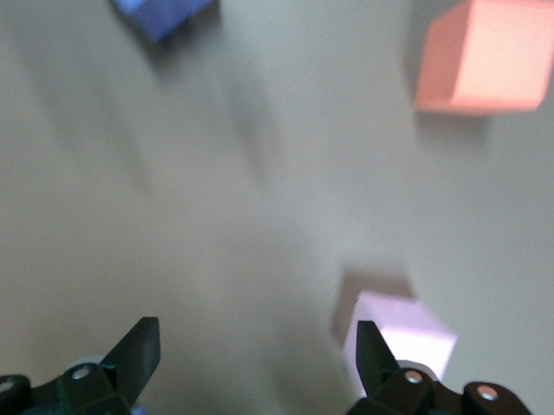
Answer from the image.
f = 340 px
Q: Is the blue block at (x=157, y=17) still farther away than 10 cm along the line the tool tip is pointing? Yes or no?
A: No.
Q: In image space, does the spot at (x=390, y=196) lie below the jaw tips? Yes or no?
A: No.
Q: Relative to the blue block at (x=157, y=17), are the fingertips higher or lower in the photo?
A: Lower.
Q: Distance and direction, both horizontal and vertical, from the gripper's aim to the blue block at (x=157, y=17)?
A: 7.0 cm to the left, then 18.3 cm up.
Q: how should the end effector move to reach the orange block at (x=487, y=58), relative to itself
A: 14.2 cm to the right, then 15.5 cm up, then 6.0 cm forward.
